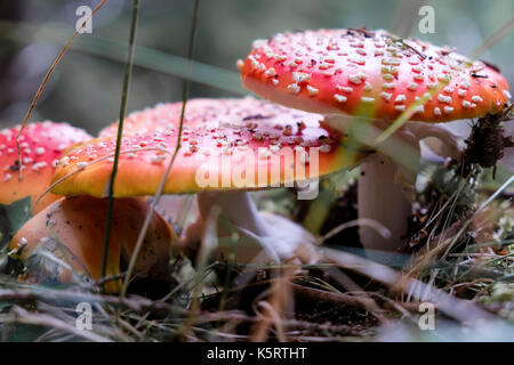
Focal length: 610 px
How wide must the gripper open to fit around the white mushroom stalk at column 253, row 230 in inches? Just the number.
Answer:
0.9
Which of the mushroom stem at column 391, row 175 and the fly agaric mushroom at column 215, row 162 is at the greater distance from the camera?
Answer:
mushroom stem
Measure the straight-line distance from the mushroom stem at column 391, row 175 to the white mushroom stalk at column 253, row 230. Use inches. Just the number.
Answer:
2.6
